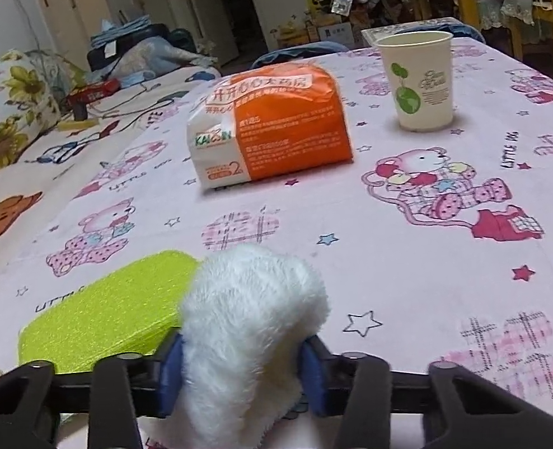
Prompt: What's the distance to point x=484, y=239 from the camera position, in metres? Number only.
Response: 0.173

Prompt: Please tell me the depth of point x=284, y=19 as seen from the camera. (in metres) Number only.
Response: 3.145

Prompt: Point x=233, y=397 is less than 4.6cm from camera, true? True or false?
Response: False.

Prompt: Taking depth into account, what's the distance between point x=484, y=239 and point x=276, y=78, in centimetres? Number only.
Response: 16.9

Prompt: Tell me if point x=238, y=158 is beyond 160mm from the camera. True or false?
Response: True.

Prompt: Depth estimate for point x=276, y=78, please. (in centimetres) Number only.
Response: 26.8

